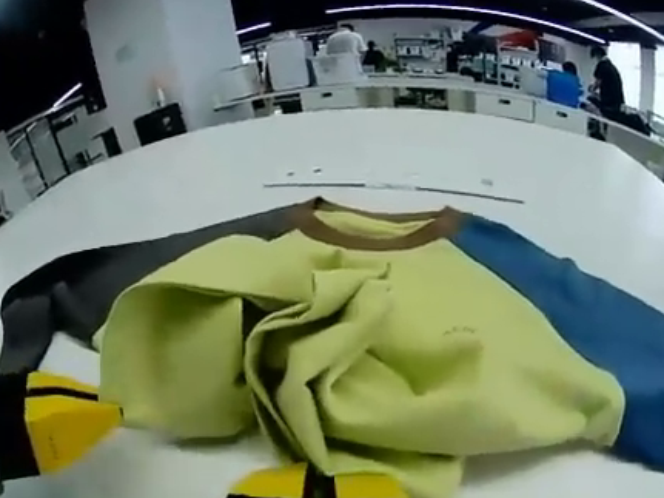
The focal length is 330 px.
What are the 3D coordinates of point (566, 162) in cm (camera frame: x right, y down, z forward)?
(38.8, -16.6, 43.1)

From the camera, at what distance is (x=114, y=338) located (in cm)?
11.2

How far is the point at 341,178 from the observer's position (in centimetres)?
37.0

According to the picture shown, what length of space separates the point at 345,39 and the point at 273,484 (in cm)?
439.5

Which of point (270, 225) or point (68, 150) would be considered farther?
point (68, 150)

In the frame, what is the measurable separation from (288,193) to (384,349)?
0.824 feet

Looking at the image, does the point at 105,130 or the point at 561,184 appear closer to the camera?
the point at 561,184

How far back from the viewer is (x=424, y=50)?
4938mm

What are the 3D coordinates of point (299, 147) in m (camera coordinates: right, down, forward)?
(-0.052, -0.174, 0.531)

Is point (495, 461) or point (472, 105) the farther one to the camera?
point (472, 105)

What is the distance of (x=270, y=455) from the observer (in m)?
0.11

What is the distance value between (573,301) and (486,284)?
63mm

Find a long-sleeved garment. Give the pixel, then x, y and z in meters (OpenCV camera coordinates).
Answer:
(421, 349), at (0.039, 0.042, 0.131)

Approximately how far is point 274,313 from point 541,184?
376 mm

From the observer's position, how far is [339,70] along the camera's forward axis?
196.3cm

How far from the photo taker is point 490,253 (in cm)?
21.1

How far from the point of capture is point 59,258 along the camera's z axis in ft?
0.84

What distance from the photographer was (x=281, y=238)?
0.26m
